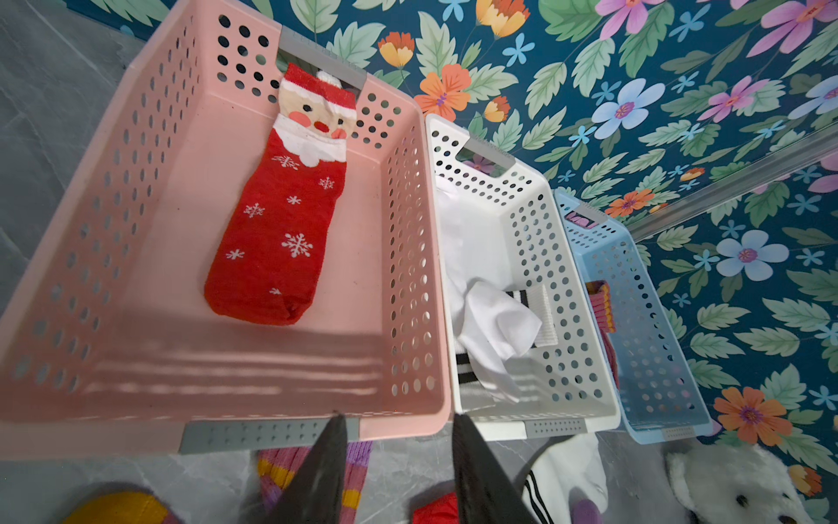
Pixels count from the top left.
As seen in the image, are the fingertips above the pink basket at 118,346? No.
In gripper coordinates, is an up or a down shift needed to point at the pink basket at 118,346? Down.
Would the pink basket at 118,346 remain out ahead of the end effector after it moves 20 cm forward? No.
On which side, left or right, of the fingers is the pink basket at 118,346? Left.
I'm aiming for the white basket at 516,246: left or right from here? Right.
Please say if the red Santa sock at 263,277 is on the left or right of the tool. Left.
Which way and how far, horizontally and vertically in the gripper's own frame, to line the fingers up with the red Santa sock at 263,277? 11.2 cm to the left, then 2.6 cm down.
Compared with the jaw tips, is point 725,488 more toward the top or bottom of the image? Bottom.
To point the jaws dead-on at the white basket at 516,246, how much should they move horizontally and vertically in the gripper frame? 16.3 cm to the right, then 8.4 cm down.
